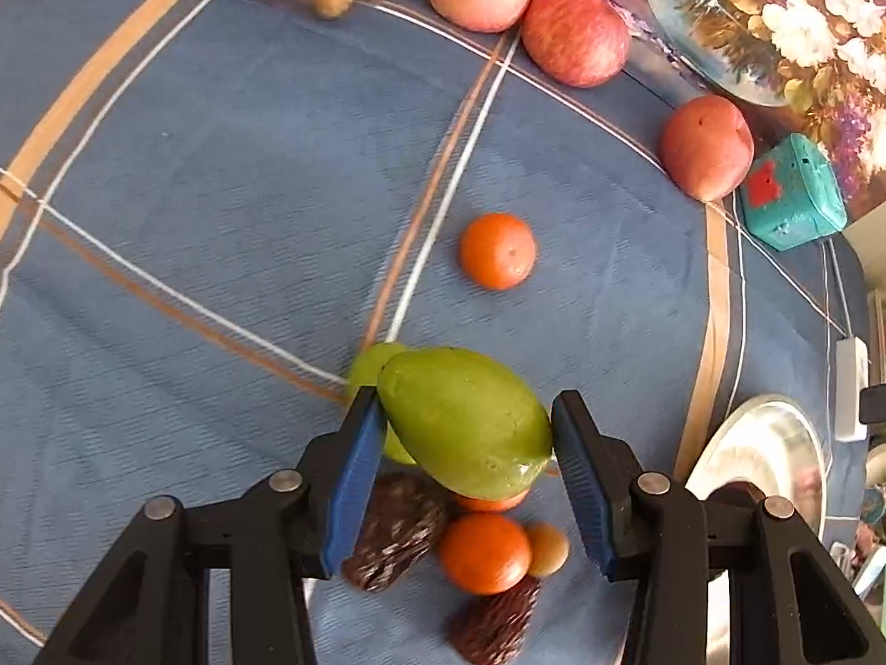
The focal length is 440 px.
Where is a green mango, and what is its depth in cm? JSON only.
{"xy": [465, 423], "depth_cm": 9.8}
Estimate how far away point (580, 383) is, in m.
0.217
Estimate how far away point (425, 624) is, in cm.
15.5
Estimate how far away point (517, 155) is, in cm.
24.1
